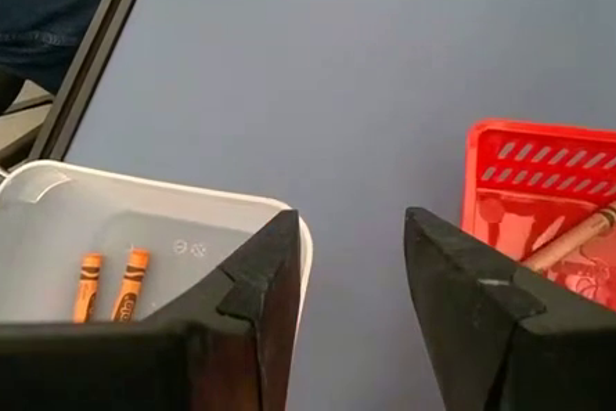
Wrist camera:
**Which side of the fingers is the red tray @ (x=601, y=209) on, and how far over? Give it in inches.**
Roughly 5.0 inches to the right.

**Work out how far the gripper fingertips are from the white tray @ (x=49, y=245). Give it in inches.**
The white tray @ (x=49, y=245) is 6.1 inches away.

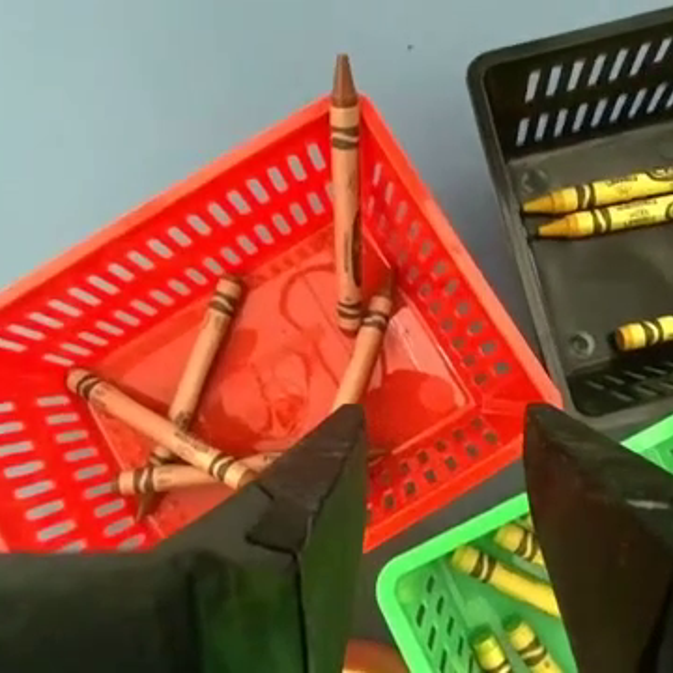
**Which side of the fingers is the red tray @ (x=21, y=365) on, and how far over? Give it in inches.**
Roughly 5.1 inches to the left.

